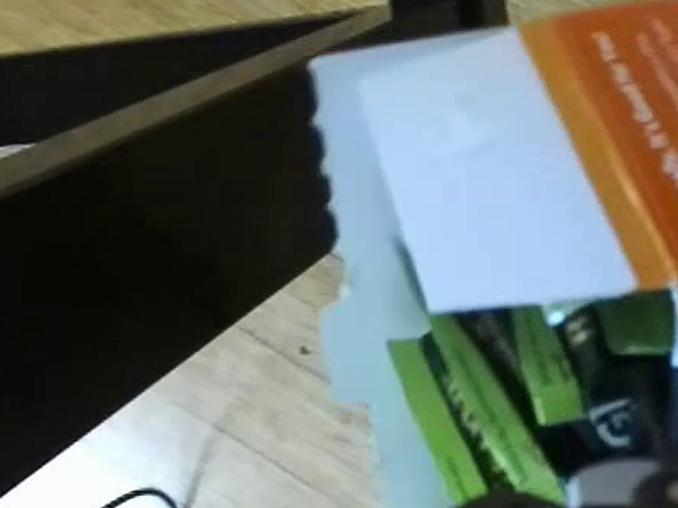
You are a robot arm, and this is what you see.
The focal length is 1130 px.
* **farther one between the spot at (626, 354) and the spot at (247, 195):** spot at (247, 195)
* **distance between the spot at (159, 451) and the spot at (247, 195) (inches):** 32.0
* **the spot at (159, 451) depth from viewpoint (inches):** 51.0
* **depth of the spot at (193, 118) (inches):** 19.9
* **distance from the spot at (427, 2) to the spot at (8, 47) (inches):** 21.3
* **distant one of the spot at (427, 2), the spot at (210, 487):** spot at (210, 487)
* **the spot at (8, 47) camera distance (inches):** 46.1
